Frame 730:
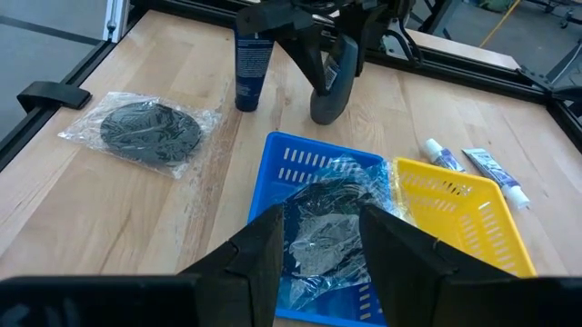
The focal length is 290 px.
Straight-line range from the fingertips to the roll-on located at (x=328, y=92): 24.1cm.
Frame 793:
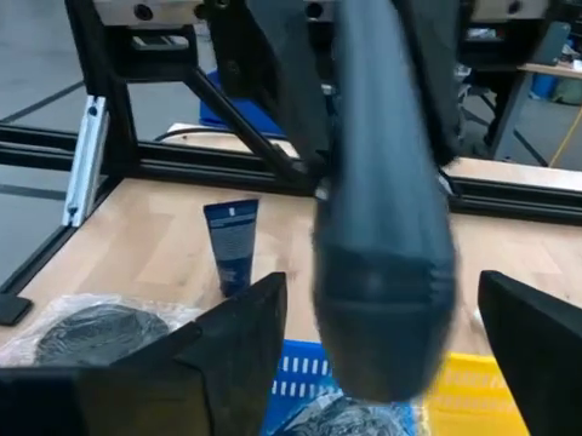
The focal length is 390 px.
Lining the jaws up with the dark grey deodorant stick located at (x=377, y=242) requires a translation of 0.2cm left and 1.6cm up.
